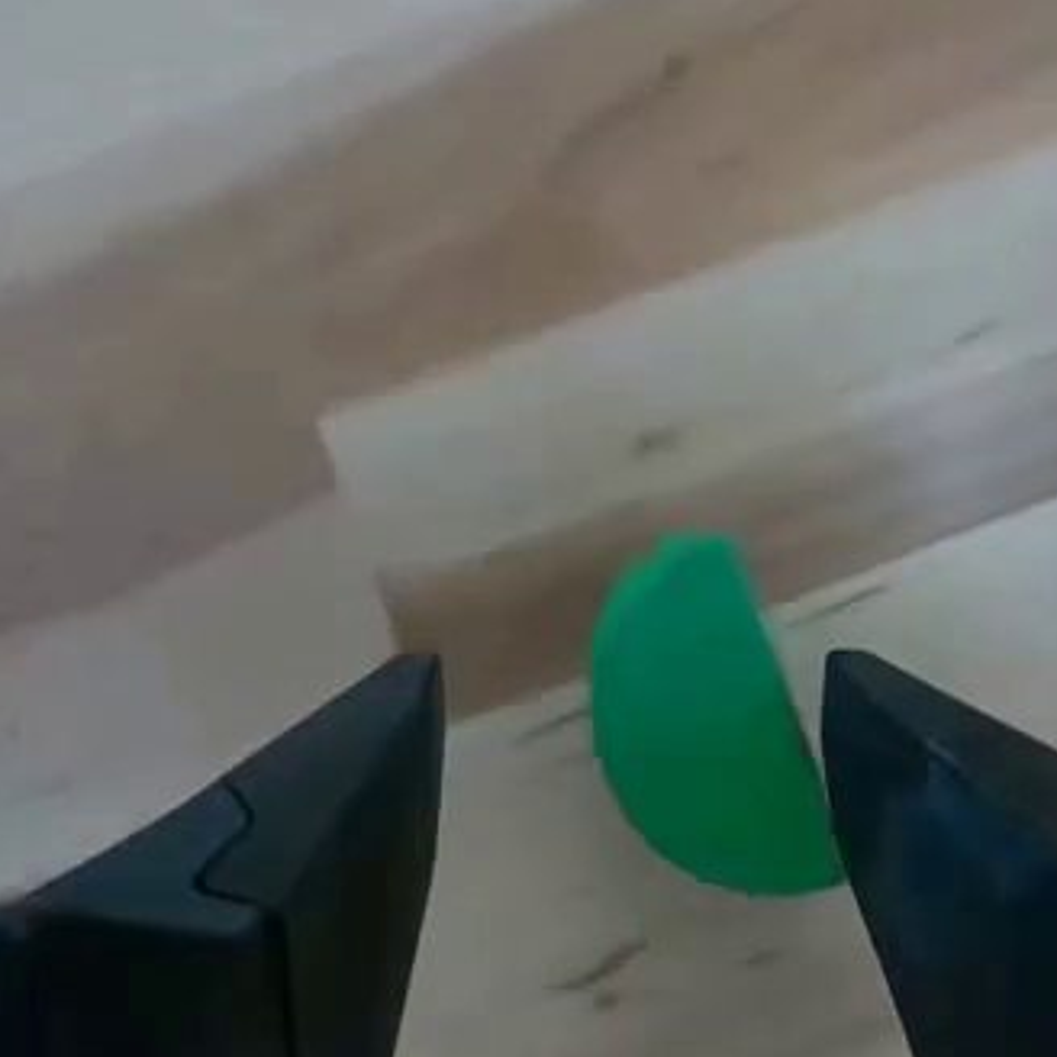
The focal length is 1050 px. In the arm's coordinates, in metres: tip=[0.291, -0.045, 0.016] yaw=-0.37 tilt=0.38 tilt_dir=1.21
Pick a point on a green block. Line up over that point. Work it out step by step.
Green block: pixel (710, 723)
Spot straight below the gripper: (644, 702)
Gap right in the picture: about 0.007 m
Gap up in the picture: about -0.002 m
Picture right, in the arm's axes = (cos(yaw), sin(yaw)) = (cos(-0.37), sin(-0.37)) = (0.932, -0.362)
Picture up, in the arm's axes = (-sin(yaw), cos(yaw)) = (0.362, 0.932)
Move = gap right * picture right + gap up * picture up = 0.007 * (0.932, -0.362) + (-0.002) * (0.362, 0.932) = (0.006, -0.004) m
New position = tip + move = (0.291, -0.045) + (0.006, -0.004) = (0.297, -0.049) m
Length of the move = sqrt(0.006^2 + (-0.004)^2) = 0.007 m
Lined up before moving (within 0.02 m)? 0.007 < 0.02, so yes
